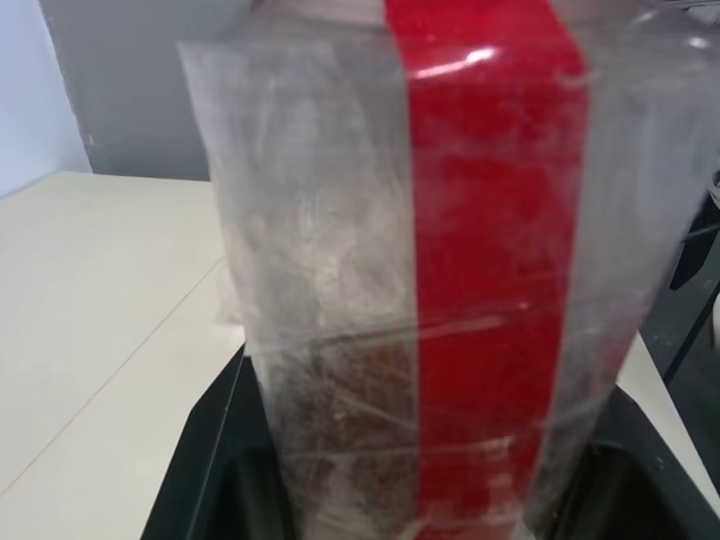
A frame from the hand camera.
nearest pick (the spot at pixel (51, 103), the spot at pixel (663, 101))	the spot at pixel (663, 101)
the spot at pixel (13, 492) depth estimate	10 inches
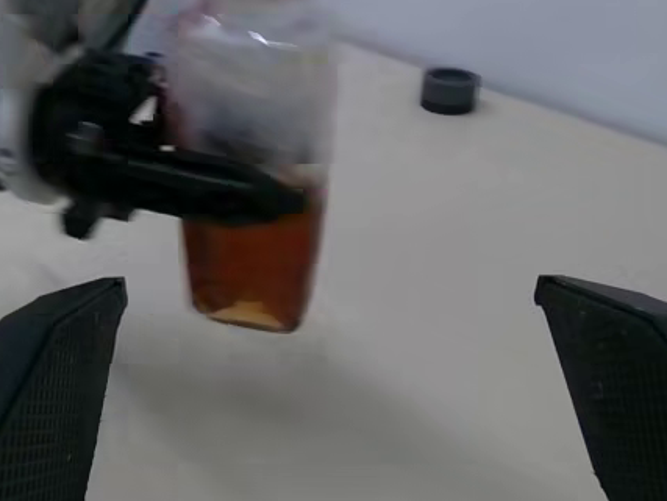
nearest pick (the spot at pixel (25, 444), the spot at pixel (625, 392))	the spot at pixel (25, 444)
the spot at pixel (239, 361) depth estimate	14 inches
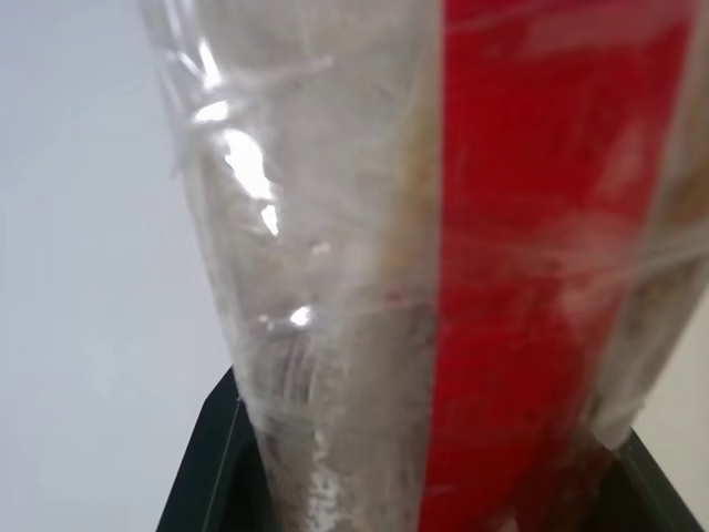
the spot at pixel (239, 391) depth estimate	3 inches
